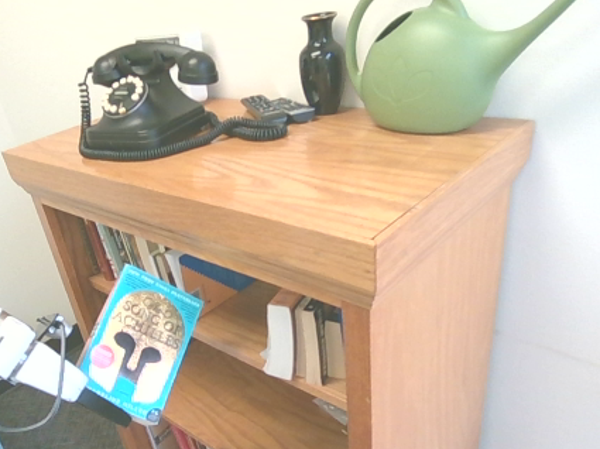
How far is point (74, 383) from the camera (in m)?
0.662
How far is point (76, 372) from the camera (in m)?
0.665
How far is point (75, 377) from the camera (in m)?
0.664
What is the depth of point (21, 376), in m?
0.645
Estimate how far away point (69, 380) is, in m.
0.660
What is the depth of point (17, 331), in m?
0.659
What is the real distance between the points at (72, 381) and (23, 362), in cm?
6.2
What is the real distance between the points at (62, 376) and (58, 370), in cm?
0.8
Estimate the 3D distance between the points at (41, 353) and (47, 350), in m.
0.007
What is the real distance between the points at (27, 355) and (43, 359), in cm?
2.1
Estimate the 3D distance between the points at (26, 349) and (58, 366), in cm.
4.2
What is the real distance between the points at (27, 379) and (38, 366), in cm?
1.9
